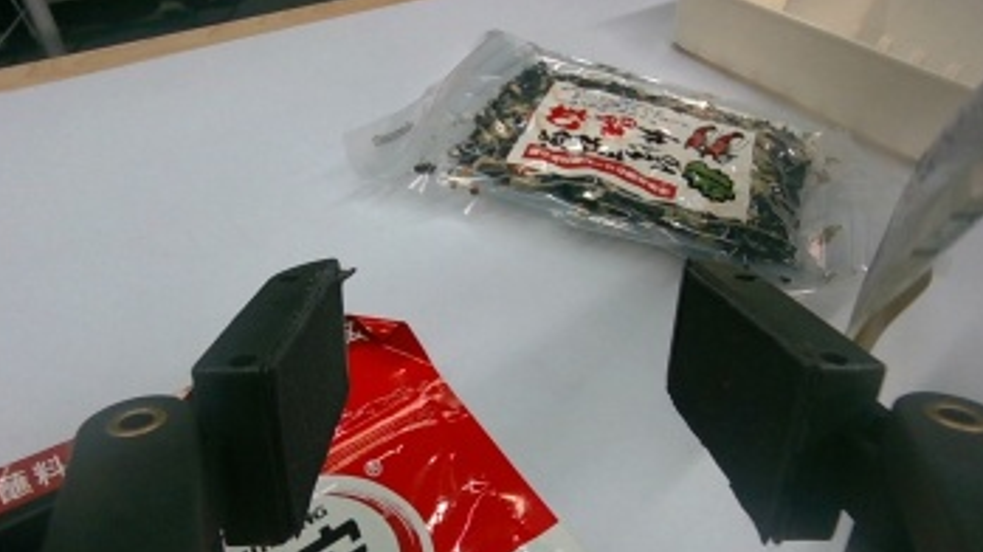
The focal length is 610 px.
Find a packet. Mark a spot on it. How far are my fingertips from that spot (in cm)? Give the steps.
Where the fingertips would meet: pixel (500, 306), depth ≈ 10.8 cm
Packet: pixel (559, 133), depth ≈ 32.5 cm
Ahead = object depth − fingertip depth = 32.5 − 10.8 = 21.7 cm
Right of the fingertips ≈ 4.1 cm
Down from the fingertips ≈ -10.1 cm
Total distance = √(ahead² + right² + down²) = √(21.7² + 4.1² + (-10.1)²) = 24.3 cm
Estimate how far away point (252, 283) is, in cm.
25.5
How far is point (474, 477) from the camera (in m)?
0.198
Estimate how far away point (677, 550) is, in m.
0.192
